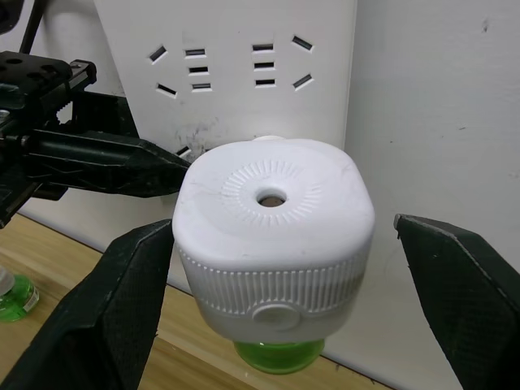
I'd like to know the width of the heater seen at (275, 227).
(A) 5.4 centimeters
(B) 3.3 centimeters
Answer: (A)
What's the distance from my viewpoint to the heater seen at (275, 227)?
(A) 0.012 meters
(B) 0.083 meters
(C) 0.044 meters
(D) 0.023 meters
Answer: (B)
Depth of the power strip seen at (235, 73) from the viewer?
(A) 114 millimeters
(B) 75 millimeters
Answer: (A)
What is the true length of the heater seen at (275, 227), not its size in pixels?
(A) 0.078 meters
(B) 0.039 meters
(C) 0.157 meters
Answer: (A)
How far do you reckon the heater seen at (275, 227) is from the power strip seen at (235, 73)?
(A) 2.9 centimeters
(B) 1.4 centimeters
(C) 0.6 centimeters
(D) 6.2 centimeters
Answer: (D)
